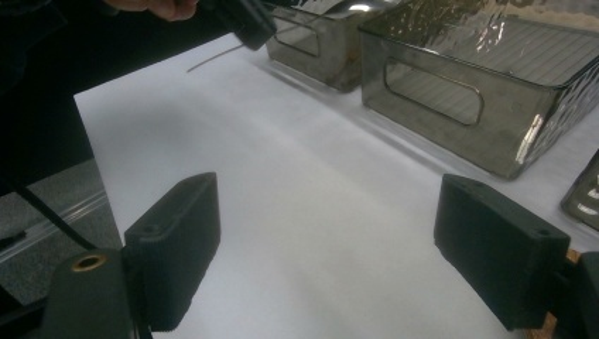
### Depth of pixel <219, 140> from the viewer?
30.3 cm

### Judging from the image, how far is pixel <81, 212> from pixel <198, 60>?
111.3 cm

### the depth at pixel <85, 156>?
126.2 cm

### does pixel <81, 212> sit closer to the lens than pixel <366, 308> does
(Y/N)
N

